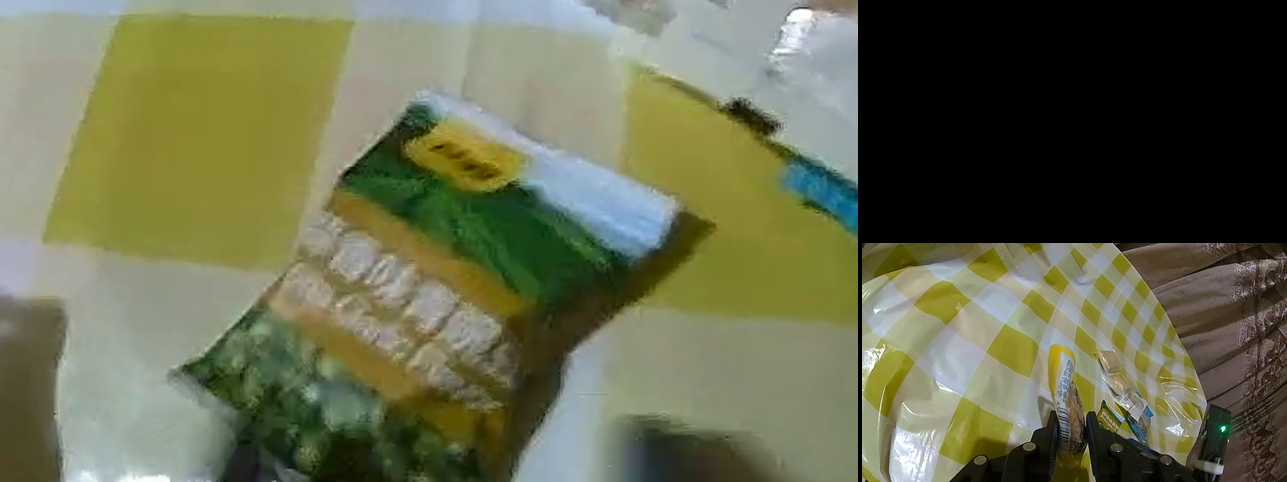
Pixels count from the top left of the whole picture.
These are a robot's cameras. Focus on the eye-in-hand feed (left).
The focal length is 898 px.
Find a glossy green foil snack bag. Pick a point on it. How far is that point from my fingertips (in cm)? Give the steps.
Where the fingertips would meet: pixel (462, 455), depth ≈ 12.9 cm
Glossy green foil snack bag: pixel (439, 325), depth ≈ 13.4 cm
Ahead = object depth - fingertip depth = 13.4 - 12.9 = 0.5 cm
Right of the fingertips ≈ -0.3 cm
Down from the fingertips ≈ -1.9 cm
Straight-line distance = √(ahead² + right² + down²) = √(0.5² + (-0.3)² + (-1.9)²) = 2.0 cm
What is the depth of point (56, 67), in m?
0.19
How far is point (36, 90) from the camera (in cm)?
18.7
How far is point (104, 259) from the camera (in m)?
0.17
